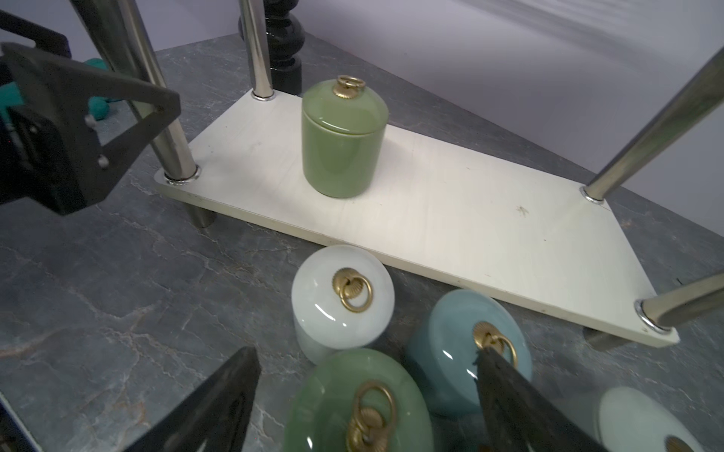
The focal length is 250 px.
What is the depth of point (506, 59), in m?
0.50
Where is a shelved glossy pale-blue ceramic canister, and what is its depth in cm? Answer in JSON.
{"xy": [441, 353], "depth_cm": 17.2}
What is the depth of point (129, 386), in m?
0.19
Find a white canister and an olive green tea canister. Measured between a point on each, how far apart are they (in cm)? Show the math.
White canister: pixel (343, 290), depth ≈ 17.1 cm
Olive green tea canister: pixel (345, 113), depth ≈ 20.0 cm
Difference across the image ≈ 12.3 cm
Depth difference = 20.0 - 17.1 = 2.9 cm
Total distance = √(difference across the image² + depth difference²) = √(12.3² + 2.9²) = 12.6 cm
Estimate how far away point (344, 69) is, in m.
0.59
